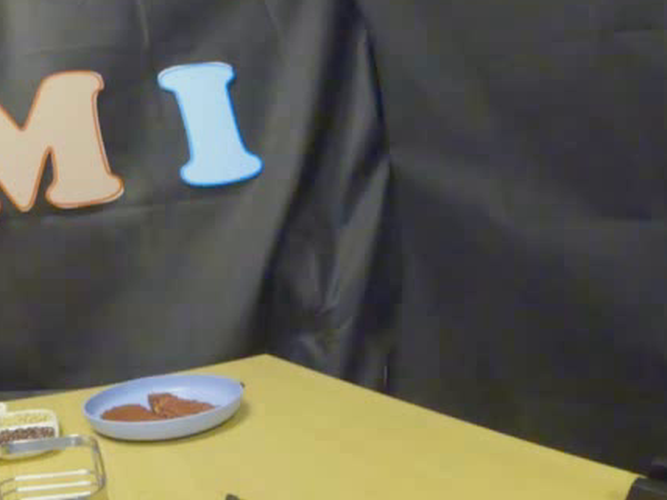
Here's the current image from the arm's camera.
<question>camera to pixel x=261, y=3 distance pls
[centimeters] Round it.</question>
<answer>114 cm</answer>
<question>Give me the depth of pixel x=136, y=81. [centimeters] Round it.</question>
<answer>97 cm</answer>
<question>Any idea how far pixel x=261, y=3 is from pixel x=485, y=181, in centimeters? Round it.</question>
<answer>70 cm</answer>
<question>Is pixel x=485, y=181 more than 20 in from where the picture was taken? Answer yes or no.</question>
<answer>Yes</answer>
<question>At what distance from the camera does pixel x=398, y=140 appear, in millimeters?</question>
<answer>1153 mm</answer>
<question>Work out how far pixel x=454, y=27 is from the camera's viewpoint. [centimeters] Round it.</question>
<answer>102 cm</answer>
